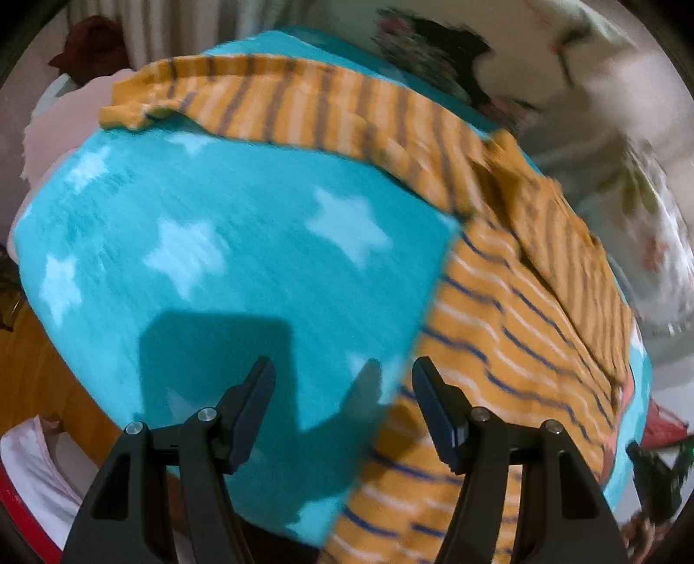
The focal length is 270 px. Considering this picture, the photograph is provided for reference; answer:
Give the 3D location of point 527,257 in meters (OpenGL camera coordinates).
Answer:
(0.173, 0.030, -0.207)

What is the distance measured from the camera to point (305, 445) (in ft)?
0.43

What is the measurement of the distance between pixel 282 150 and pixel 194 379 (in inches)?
6.75

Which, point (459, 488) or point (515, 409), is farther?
point (515, 409)

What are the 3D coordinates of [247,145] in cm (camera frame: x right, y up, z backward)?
(-7.6, 11.3, -17.7)

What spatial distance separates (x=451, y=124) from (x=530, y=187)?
0.11 m

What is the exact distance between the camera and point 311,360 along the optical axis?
14.6cm

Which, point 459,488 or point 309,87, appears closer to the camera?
point 459,488

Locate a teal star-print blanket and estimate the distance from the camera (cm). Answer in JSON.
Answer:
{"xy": [217, 217], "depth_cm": 15.6}

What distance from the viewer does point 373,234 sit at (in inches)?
7.16

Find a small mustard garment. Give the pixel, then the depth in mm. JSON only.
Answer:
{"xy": [499, 347], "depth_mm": 173}

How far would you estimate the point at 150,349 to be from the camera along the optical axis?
0.12 m

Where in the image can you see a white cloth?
(35,469)

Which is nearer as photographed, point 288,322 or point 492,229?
point 288,322

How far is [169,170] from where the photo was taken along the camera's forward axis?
15.4 centimetres

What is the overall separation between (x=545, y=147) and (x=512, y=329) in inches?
14.22

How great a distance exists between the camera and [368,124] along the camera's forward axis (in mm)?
184

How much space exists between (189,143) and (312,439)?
23.1 cm

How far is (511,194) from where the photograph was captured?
0.20 m

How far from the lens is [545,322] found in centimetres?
19.4
